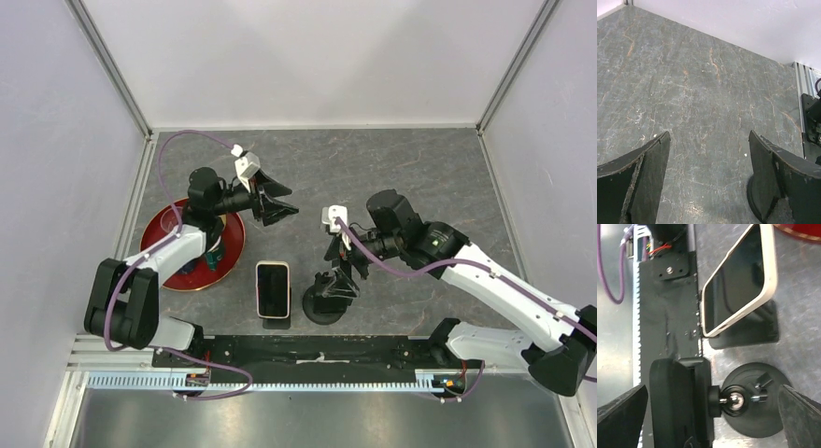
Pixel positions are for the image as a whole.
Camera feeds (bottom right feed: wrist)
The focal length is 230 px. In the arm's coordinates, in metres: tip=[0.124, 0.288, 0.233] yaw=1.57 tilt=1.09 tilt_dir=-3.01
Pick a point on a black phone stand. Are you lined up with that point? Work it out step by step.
Black phone stand: at (755, 412)
Spot straight below the gripper: (726, 395)
Gap right in the image ≈ 0.011 m
Gap up in the image ≈ -0.016 m
Image right, in the arm's axes = (cos(yaw), sin(yaw)) = (cos(1.57), sin(1.57)) = (0.001, 1.000)
Image up, in the arm's axes = (-sin(yaw), cos(yaw)) = (-1.000, 0.001)
Move = gap right × image right + gap up × image up = 0.011 × (0.001, 1.000) + (-0.016) × (-1.000, 0.001) = (0.016, 0.011) m
Target = tip + move = (0.124, 0.288) + (0.016, 0.011) = (0.140, 0.299) m
Distance to move = √(0.016² + 0.011²) = 0.019 m
Lined up (within 0.02 m)? 0.019 < 0.02, so yes
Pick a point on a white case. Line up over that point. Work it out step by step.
White case: at (740, 279)
Spot straight below the gripper: (726, 395)
Gap right in the image ≈ 0.012 m
Gap up in the image ≈ 0.114 m
Image right, in the arm's axes = (cos(yaw), sin(yaw)) = (cos(1.57), sin(1.57)) = (0.001, 1.000)
Image up, in the arm's axes = (-sin(yaw), cos(yaw)) = (-1.000, 0.001)
Move = gap right × image right + gap up × image up = 0.012 × (0.001, 1.000) + 0.114 × (-1.000, 0.001) = (-0.114, 0.012) m
Target = tip + move = (0.124, 0.288) + (-0.114, 0.012) = (0.010, 0.300) m
Distance to move = √((-0.114)² + 0.012²) = 0.115 m
Lined up already (within 0.02 m)? 0.115 ≥ 0.02, so no
